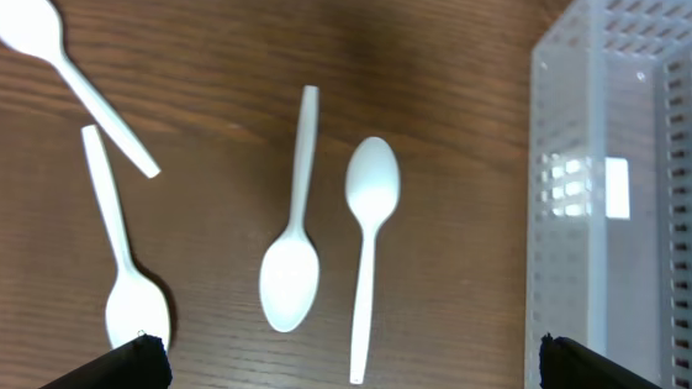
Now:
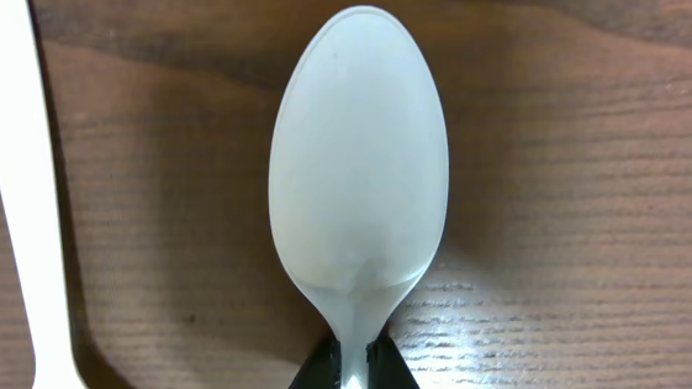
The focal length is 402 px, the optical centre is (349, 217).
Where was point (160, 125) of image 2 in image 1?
[339, 158]
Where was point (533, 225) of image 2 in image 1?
[444, 206]
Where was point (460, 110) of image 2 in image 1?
[424, 169]
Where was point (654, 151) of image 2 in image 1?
[478, 189]
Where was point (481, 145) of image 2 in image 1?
[430, 180]
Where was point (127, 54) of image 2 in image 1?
[335, 138]
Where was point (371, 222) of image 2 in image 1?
[396, 196]
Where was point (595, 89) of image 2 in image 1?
[461, 170]
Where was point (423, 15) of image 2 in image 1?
[416, 143]
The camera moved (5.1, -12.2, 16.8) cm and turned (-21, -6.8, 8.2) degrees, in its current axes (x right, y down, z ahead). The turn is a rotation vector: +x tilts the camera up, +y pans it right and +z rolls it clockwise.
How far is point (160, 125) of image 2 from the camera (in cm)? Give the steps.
Match in image 1: (339, 158)
Lens distortion: small
Without the rotation = (339, 158) rotated by (21, 6.8, -8.2) degrees = (368, -10)
Disparity in x = 368 − 160 = 208 px
Pixels from centre = 368 − 349 = 19 px
Depth = (focal length × move right − pixels from centre × move ahead) ÷ disparity = (402 × 5.1 − 19 × 16.8) ÷ 208 = (2050.2 − 319.2) ÷ 208 = 1731 ÷ 208 = 8.3 cm
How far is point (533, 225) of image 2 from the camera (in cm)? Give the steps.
Match in image 1: (444, 206)
Lens distortion: small
Without the rotation = (444, 206) rotated by (21, 6.8, -8.2) degrees = (493, 27)
Disparity in y = 27 − 225 = -198 px
Pixels from centre = 27 − 217 = -190 px
Depth = (focal length × move down − pixels from centre × move ahead) ÷ disparity = (402 × (-12.2) − (-190) × 16.8) ÷ (-198) = (-4904.4 − (-3192)) ÷ (-198) = -1712.4 ÷ (-198) = 8.6 cm
